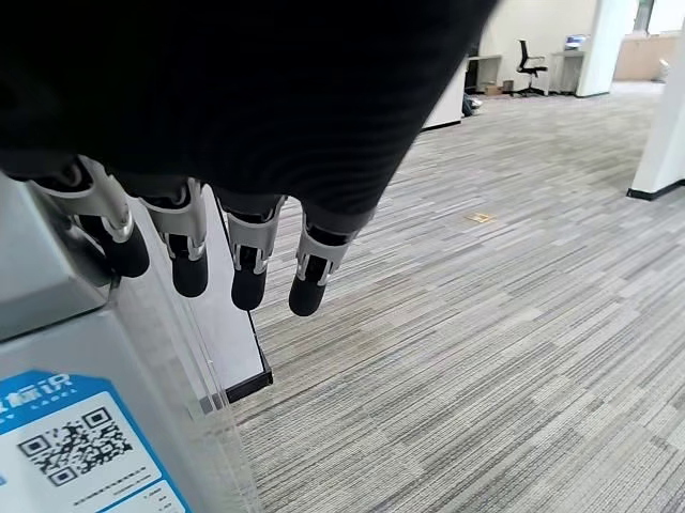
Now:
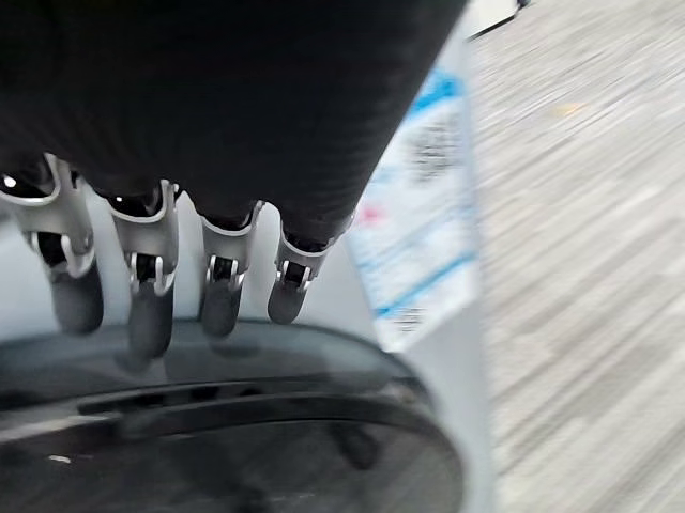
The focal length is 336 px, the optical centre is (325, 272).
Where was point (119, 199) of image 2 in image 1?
on the gripper
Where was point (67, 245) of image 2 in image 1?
moved
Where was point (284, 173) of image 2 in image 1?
on the gripper
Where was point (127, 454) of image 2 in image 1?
out of view
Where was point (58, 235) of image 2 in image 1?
on the gripper
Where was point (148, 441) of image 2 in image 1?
out of view
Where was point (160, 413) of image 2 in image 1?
out of view
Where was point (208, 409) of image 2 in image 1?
out of view
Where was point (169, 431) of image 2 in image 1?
out of view
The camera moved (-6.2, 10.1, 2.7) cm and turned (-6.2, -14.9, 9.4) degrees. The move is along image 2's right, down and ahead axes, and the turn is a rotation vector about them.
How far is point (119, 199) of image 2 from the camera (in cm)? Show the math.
Same point in image 1: it moves with the camera, so can't triangulate
Depth by eye ≈ 8.2 cm
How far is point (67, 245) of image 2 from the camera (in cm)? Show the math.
Same point in image 1: it moved, so can't triangulate
Depth by eye ≈ 10.6 cm
